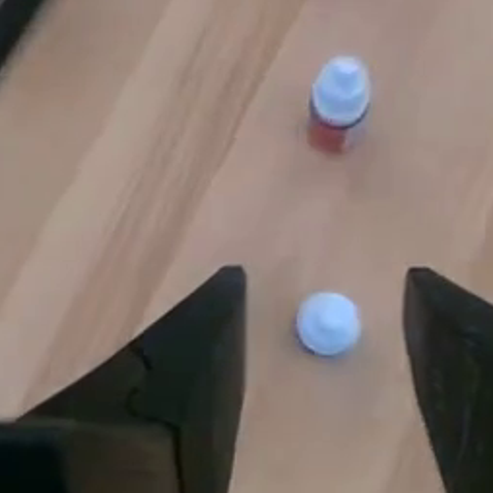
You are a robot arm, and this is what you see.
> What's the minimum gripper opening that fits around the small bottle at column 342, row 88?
1.7 centimeters.
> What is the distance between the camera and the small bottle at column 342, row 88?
18.7 centimeters.
